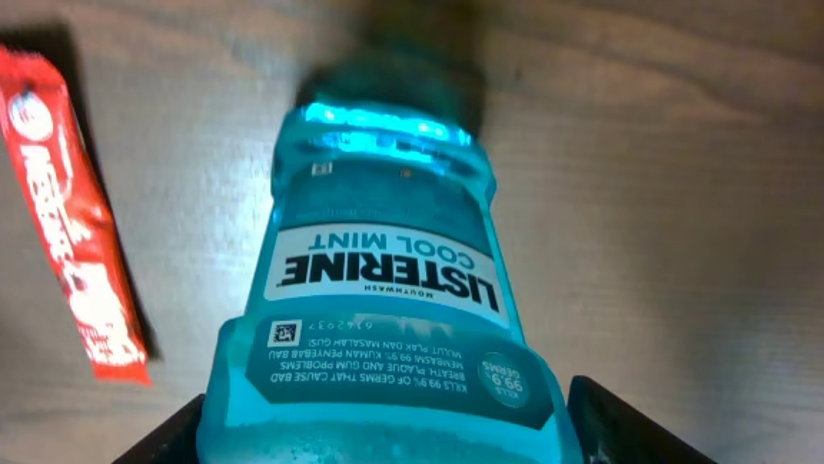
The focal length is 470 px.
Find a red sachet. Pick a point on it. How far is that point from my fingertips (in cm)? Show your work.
Where the fingertips would meet: at (382, 426), depth ≈ 9.5 cm
Red sachet: at (23, 80), depth ≈ 15.6 cm
Forward = object depth - fingertip depth = 15.6 - 9.5 = 6.1 cm
Right of the fingertips ≈ -12.2 cm
Down from the fingertips ≈ -9.4 cm
Total distance = √(forward² + right² + down²) = √(6.1² + (-12.2)² + (-9.4)²) = 16.6 cm
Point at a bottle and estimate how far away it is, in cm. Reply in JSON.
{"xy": [385, 408], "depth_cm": 7.0}
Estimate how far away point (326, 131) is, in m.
0.129
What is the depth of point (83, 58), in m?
0.162
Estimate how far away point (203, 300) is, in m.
0.217
